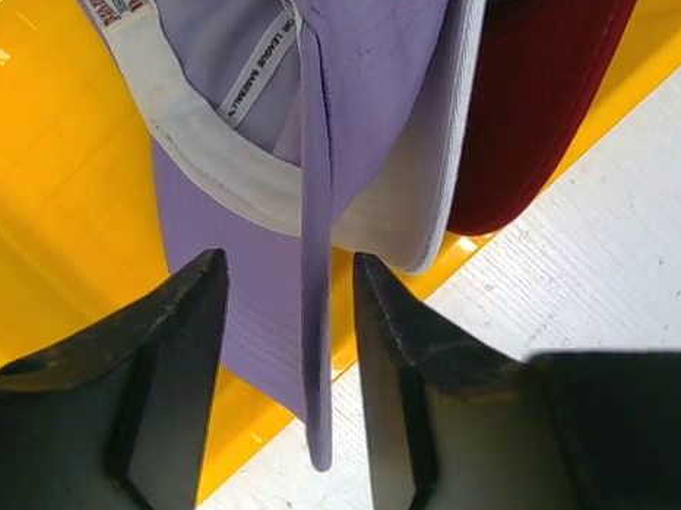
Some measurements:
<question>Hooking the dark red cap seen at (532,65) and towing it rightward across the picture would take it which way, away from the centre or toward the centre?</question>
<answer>Away from the centre</answer>
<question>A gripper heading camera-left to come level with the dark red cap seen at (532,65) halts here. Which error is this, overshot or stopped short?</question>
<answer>Overshot</answer>
